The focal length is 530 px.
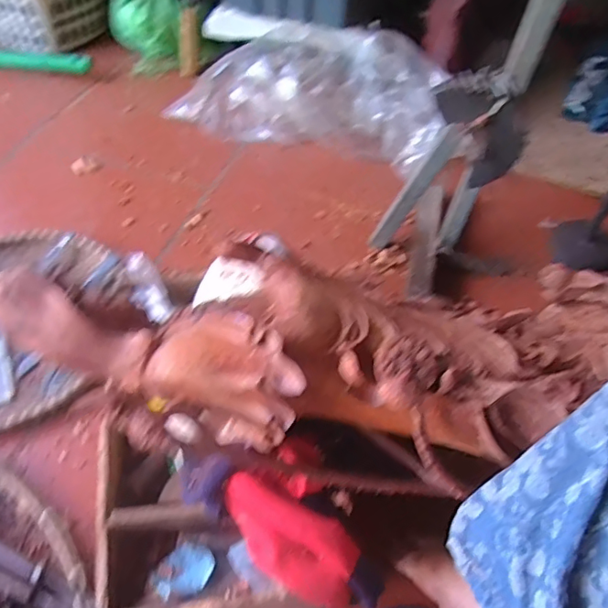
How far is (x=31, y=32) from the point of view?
116.9cm

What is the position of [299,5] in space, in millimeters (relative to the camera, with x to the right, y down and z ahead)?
(-8, -582, 1043)

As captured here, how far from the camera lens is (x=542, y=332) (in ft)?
1.856

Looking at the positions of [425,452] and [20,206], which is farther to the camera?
[20,206]

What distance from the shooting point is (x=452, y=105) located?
632mm

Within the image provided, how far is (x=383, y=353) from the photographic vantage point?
39.5 cm

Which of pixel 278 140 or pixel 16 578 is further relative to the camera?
pixel 278 140

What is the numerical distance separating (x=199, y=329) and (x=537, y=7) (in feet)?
1.584

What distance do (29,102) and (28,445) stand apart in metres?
0.754

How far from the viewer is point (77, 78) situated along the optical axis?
3.759 feet

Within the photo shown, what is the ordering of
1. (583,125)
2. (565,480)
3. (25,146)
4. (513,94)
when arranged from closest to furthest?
(565,480)
(513,94)
(25,146)
(583,125)

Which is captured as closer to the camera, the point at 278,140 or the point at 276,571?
the point at 276,571

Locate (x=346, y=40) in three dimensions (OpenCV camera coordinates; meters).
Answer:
(0.085, -0.528, 1.071)

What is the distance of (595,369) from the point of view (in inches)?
19.84

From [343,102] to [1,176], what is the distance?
644 mm

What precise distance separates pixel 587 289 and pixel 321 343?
0.299 metres

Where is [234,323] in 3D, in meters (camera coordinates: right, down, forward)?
(-0.055, 0.016, 0.424)

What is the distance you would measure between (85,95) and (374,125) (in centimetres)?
59.5

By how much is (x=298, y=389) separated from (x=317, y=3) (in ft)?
2.971

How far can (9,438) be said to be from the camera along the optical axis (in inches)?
25.88

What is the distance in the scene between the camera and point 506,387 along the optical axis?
0.398 metres

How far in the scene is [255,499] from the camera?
0.471 meters

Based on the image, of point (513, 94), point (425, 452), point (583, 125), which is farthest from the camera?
point (583, 125)
